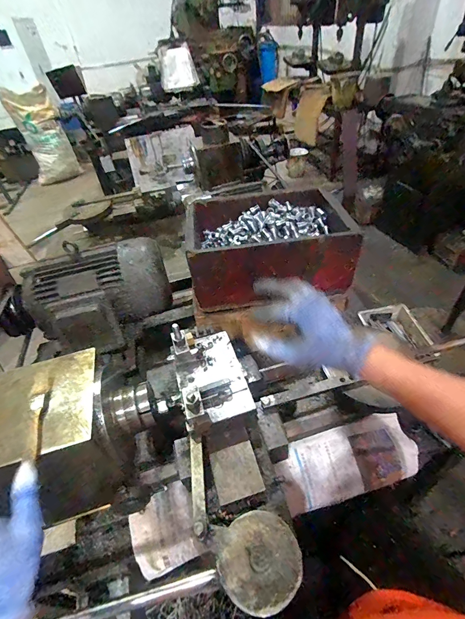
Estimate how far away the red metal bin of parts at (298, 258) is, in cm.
74.3
